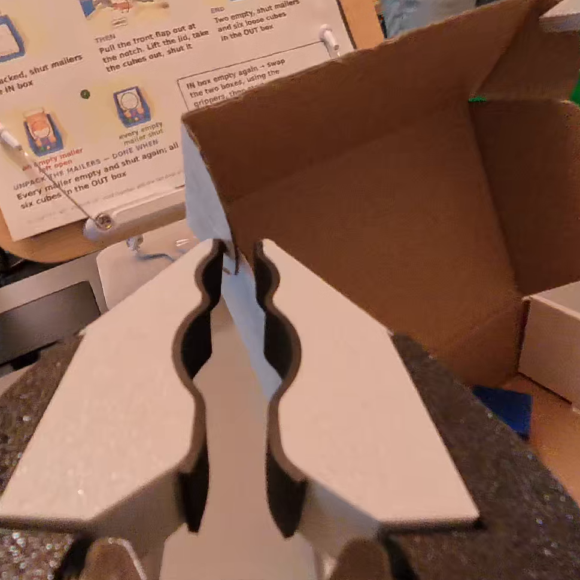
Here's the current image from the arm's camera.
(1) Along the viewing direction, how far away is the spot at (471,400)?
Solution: 0.086 meters
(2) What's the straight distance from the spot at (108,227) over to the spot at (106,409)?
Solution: 0.263 meters
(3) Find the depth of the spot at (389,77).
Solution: 0.177 meters
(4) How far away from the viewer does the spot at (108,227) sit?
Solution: 0.315 meters
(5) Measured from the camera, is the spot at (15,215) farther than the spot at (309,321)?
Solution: yes
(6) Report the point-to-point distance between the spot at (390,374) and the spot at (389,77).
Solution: 0.127 meters
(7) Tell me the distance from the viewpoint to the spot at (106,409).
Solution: 0.077 meters
